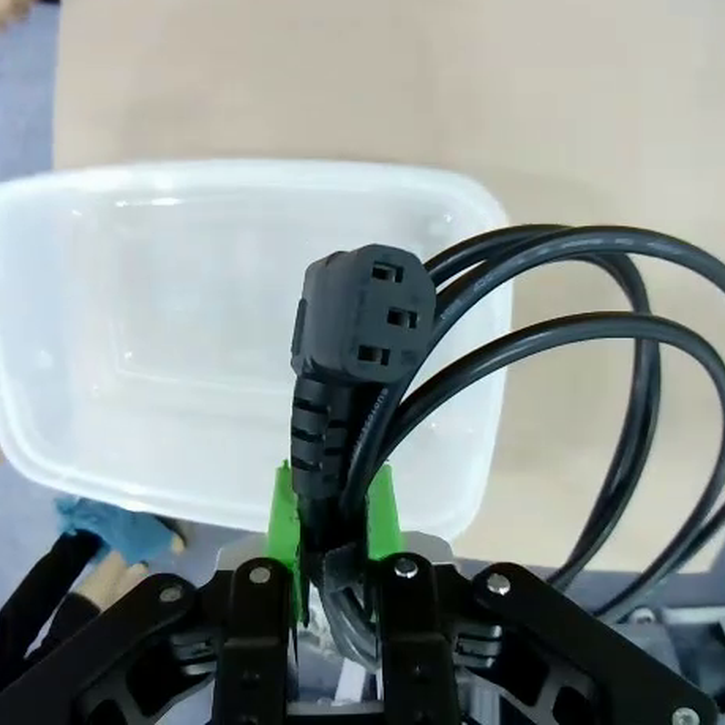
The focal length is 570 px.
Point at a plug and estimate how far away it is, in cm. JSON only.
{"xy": [367, 305], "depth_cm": 10.9}
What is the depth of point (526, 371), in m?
0.40
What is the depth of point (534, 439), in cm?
41.4
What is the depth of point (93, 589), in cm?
135.7
